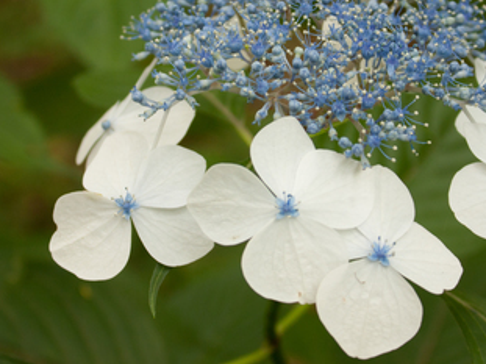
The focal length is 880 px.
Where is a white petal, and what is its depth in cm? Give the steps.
Position in the image: (368, 308)
Edge pixels: (321, 285), (416, 331)
Apparent size = √((416 − 321)² + (331 − 285)²) = 106 px
Real size ≈ 2.3 cm
Depth = focal length × real size ÷ apparent size = 880 × 2.3 ÷ 106 = 19.1 cm
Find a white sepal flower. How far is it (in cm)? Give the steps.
Position in the image: (380, 274)
Edge pixels: (355, 356), (410, 194)
Apparent size = √((410 − 355)² + (356 − 194)²) = 171 px
Real size ≈ 3.7 cm
Depth = focal length × real size ÷ apparent size = 880 × 3.7 ÷ 171 = 19.0 cm
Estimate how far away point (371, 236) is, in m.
0.192
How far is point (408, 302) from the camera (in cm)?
19.1
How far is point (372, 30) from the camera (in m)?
0.208
